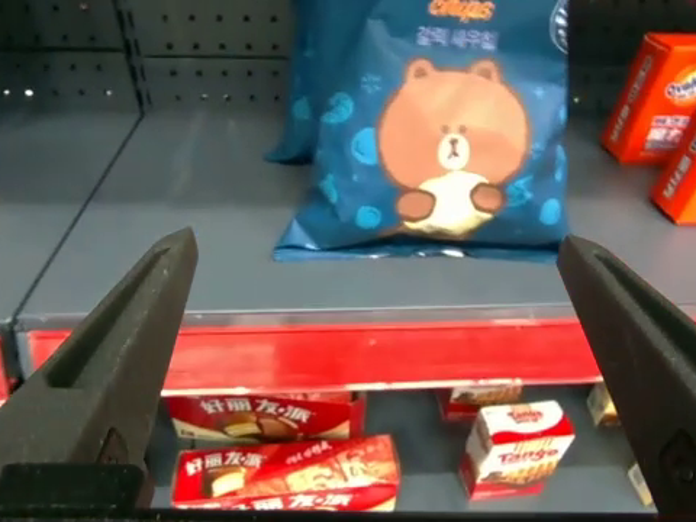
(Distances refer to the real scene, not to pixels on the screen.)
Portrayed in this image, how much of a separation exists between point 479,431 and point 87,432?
0.521m

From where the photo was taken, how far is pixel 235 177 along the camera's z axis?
368 mm

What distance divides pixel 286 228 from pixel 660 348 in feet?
0.851

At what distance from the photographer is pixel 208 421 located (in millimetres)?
591

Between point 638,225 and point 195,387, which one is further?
point 638,225

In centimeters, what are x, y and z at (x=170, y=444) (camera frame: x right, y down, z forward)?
(-22.9, 23.7, 61.0)

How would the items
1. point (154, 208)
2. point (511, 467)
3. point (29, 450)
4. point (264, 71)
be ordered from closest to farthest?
point (29, 450)
point (154, 208)
point (264, 71)
point (511, 467)

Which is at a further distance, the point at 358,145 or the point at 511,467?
the point at 511,467

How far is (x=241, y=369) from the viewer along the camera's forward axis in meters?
0.261

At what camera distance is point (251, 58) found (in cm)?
43.1

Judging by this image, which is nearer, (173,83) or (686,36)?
(686,36)

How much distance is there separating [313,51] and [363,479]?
1.316 feet

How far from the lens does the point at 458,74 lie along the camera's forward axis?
0.251 m

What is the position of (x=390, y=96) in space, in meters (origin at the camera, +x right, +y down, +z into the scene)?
(0.023, -0.087, 0.250)

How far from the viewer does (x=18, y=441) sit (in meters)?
0.067

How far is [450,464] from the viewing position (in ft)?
1.962

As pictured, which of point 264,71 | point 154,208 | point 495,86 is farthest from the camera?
point 264,71

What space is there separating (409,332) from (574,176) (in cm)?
22.8

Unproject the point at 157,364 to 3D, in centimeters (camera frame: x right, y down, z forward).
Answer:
(-4.0, 2.2, 9.9)

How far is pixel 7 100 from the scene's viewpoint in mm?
441

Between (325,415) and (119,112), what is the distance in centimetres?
39.4

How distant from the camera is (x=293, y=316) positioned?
0.261m

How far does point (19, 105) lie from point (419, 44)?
0.401 m
